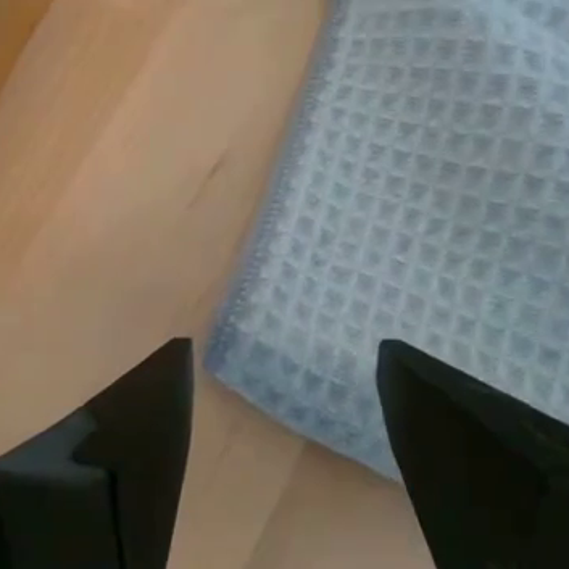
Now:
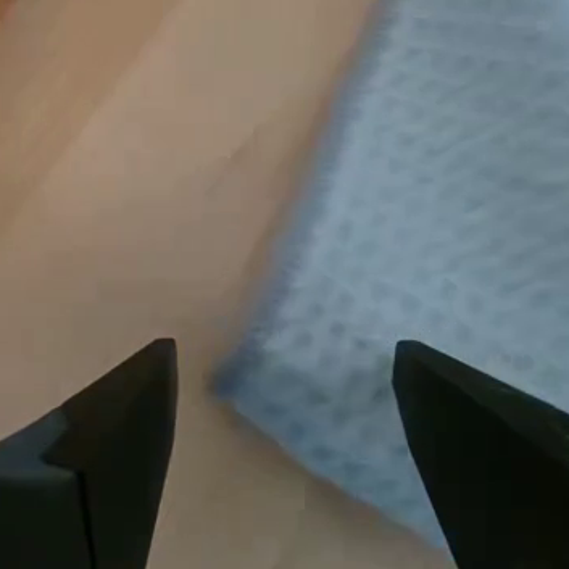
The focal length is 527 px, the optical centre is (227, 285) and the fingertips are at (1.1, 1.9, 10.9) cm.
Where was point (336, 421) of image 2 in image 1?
[307, 386]
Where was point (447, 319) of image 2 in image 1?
[399, 293]
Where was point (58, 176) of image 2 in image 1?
[68, 200]
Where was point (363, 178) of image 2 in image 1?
[319, 179]
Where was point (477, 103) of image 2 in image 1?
[409, 106]
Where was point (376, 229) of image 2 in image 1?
[331, 222]
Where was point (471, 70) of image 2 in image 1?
[402, 78]
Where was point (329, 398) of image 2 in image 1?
[299, 368]
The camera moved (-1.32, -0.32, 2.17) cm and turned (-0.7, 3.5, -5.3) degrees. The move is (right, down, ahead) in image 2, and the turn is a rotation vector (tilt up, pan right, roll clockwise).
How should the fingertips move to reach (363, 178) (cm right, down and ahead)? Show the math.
Same point in image 1: (319, 179)
Lens distortion: small
Without the rotation = (319, 179) rotated by (0.7, -3.5, 5.3) degrees = (296, 181)
Shift in x = 296 - 363 = -67 px
Pixels from centre = 296 - 227 = 69 px
Depth = (focal length × move right - pixels from centre × move ahead) / shift = (527 × (-1.32) - 69 × 2.17) / (-67) = (-695.64 - 149.73) / (-67) = -845.37 / (-67) = 12.6 cm
Right of the camera = (x - centre x) × depth / focal length = (363 - 227) × 12.6 / 527 = 3.3 cm
Down from the camera = (y - centre y) × depth / focal length = (178 - 285) × 12.6 / 527 = -2.6 cm
From the fingertips = (right, down, depth) - fingertips = (3.3, -2.6, 12.6) - (1.1, 1.9, 10.9) = (2.2, -4.5, 1.7) cm
If I closed now, would that point be between the fingertips? no
